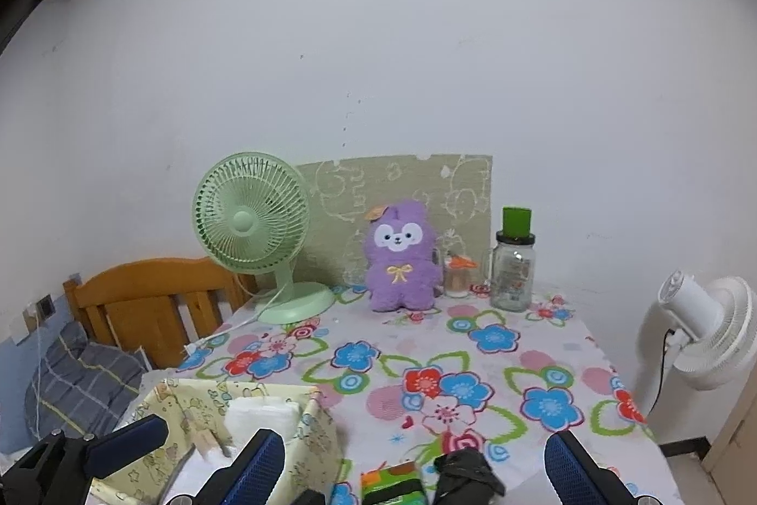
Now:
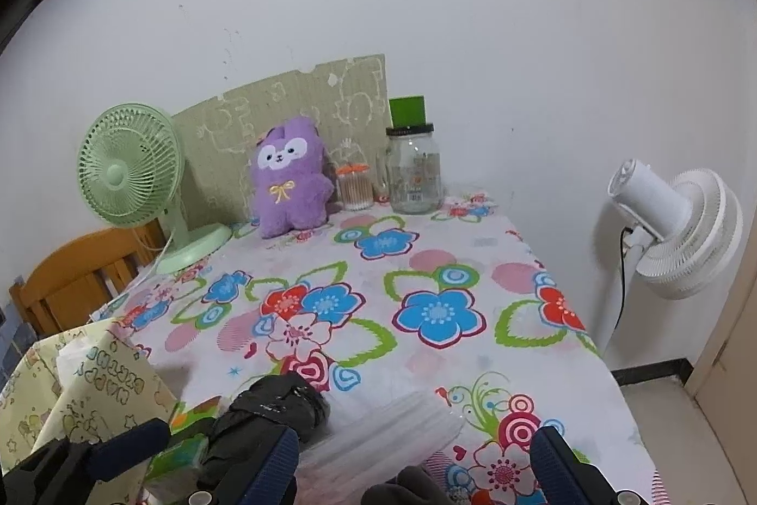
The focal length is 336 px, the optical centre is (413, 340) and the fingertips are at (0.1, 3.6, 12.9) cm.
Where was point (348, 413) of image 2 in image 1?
[510, 479]
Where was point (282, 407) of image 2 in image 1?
[482, 474]
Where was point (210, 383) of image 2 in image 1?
[374, 447]
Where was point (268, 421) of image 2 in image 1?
[482, 484]
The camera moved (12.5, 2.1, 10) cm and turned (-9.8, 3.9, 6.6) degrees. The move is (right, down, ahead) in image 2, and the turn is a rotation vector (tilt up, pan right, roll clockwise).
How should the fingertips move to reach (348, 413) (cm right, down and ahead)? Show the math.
Same point in image 1: (510, 479)
Lens distortion: too large to triangulate
Estimated depth ≈ 22.4 cm
Right of the camera = (x - centre x) × depth / focal length = (348 - 413) × 22.4 / 336 = -4.3 cm
Down from the camera = (y - centre y) × depth / focal length = (413 - 340) × 22.4 / 336 = 4.9 cm
From the fingertips = (right, down, depth) - fingertips = (-4.3, 4.9, 22.4) - (0.1, 3.6, 12.9) = (-4.4, 1.3, 9.5) cm
Between the fingers? no
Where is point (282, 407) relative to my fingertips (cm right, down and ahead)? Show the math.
Same point in image 1: (482, 474)
Lens distortion: too large to triangulate
Estimated depth ≈ 17.7 cm
Right of the camera ≈ -7.4 cm
Down from the camera ≈ 3.8 cm
From the fingertips = (right, down, depth) - fingertips = (-7.4, 3.8, 17.7) - (0.1, 3.6, 12.9) = (-7.5, 0.2, 4.8) cm
Between the fingers? no
